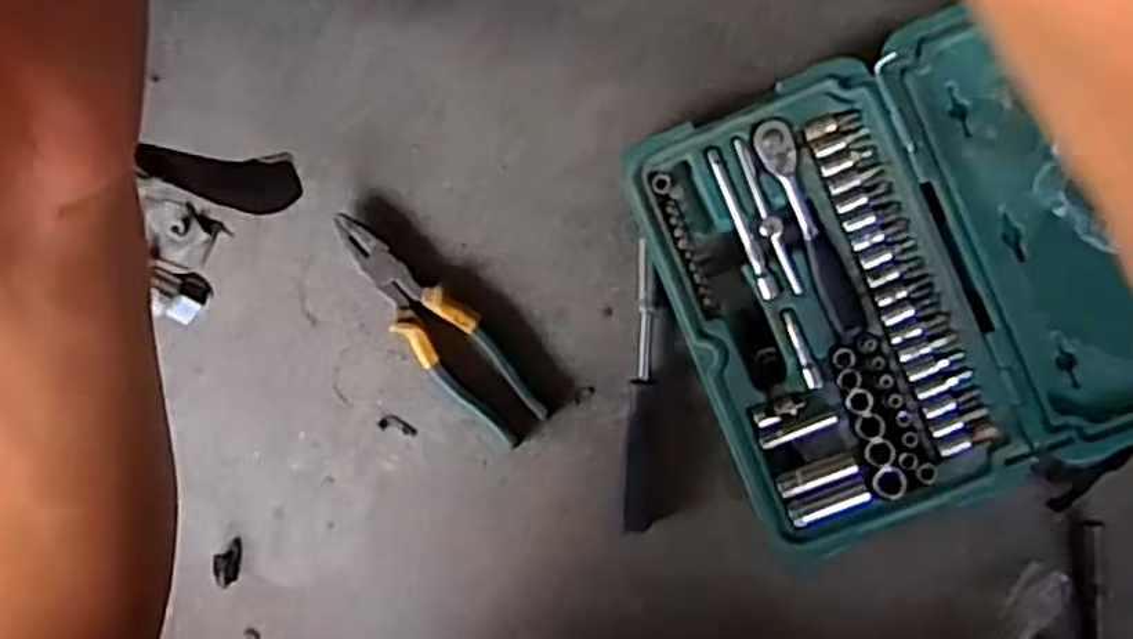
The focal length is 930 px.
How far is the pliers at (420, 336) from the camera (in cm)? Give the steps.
Edges: (362, 224), (538, 418)
Actual size parallel to the image plane ≈ 17.8 cm
Size in pixels = √((538 − 362)² + (418 − 224)²) = 262 px
Depth = focal length × actual size / size in pixels = 930 × 17.8 / 262 = 63.2 cm
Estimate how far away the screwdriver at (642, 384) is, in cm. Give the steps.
Edges: (644, 239), (636, 532)
Actual size parallel to the image plane ≈ 19.6 cm
Size in pixels = √((644 − 636)² + (532 − 239)²) = 293 px
Depth = focal length × actual size / size in pixels = 930 × 19.6 / 293 = 62.2 cm
